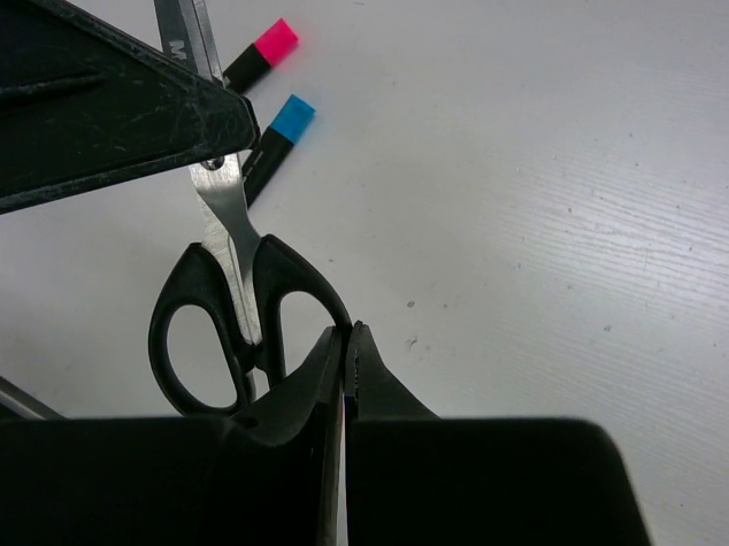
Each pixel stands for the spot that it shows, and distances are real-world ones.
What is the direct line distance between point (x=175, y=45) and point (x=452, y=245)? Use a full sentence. The actual distance between point (x=175, y=45) and point (x=452, y=245) is close to 238 millimetres.
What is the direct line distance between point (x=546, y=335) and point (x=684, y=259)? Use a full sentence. The actual distance between point (x=546, y=335) and point (x=684, y=259) is close to 97 millimetres.
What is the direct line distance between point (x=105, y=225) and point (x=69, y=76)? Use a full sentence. The actual distance between point (x=105, y=225) and point (x=69, y=76) is close to 355 millimetres.
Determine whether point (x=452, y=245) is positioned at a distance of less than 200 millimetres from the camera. nope
